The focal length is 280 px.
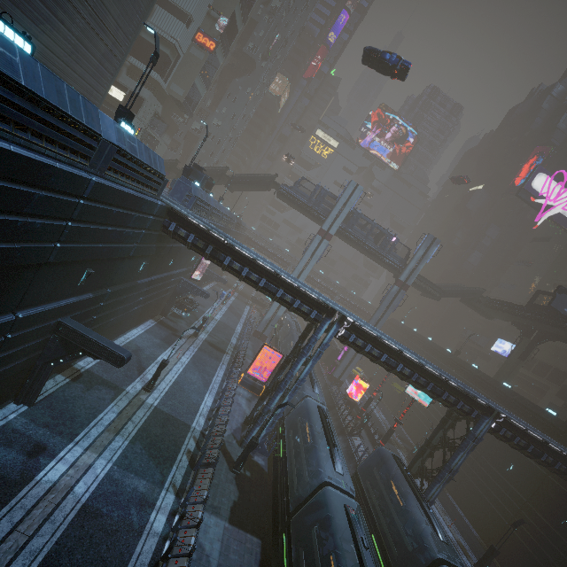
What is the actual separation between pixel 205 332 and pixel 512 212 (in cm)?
8195

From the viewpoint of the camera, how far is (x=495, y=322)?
2336 inches

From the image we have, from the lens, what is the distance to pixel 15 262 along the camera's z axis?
9.14m

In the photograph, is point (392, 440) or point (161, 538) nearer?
point (161, 538)

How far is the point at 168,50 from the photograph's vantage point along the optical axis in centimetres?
4009

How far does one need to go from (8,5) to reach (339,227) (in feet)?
120

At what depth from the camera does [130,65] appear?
40.1 meters

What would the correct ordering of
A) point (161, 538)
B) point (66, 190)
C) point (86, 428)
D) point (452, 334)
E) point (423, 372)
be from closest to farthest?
point (66, 190)
point (161, 538)
point (86, 428)
point (423, 372)
point (452, 334)

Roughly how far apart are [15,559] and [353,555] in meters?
13.0

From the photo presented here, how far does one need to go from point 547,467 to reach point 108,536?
29.1 meters

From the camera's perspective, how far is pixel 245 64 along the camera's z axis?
58688 millimetres

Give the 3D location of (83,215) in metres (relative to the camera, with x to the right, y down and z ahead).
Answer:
(-7.64, -2.59, 10.84)

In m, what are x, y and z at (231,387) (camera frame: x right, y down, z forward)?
(-4.66, 9.36, 25.50)

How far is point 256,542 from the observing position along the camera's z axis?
48.0 feet

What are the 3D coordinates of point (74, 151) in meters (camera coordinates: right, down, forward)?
(-7.09, -4.47, 9.64)

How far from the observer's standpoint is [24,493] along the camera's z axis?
11.1 meters

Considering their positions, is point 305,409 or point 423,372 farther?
point 305,409

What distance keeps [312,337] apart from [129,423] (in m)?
12.2

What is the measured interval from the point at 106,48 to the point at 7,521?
2791 cm

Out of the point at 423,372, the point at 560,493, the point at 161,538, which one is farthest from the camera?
the point at 560,493

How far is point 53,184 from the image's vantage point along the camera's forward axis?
28.8ft

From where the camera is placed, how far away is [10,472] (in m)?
11.4

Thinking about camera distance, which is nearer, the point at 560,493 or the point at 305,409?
the point at 305,409
